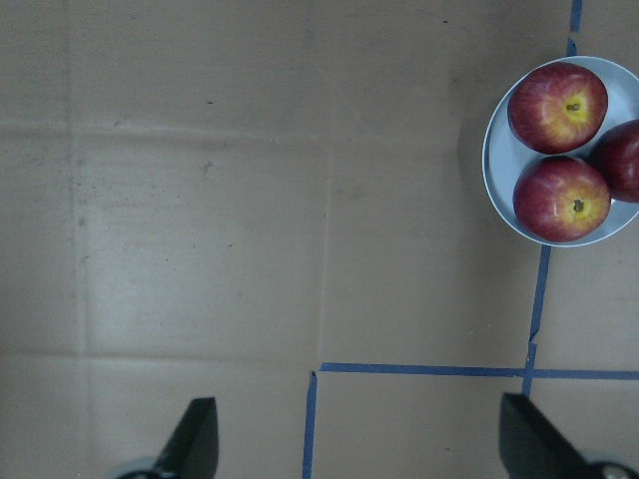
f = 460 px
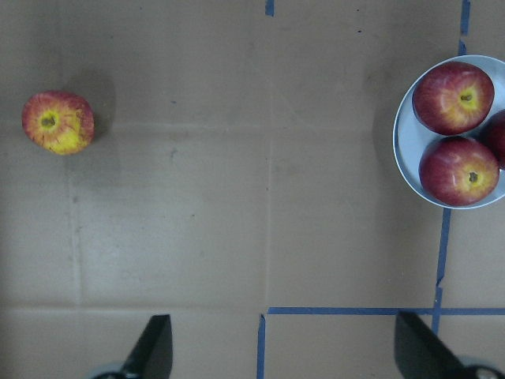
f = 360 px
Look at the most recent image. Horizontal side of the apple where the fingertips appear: right
